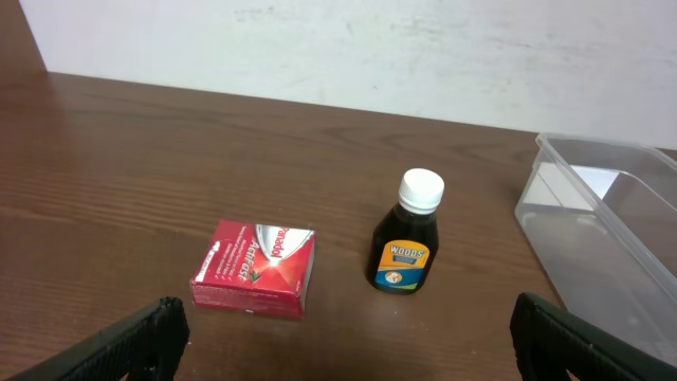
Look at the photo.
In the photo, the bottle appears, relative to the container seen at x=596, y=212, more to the left.
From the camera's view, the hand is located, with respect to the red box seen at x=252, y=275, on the right.
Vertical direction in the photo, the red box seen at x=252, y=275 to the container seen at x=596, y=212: up.
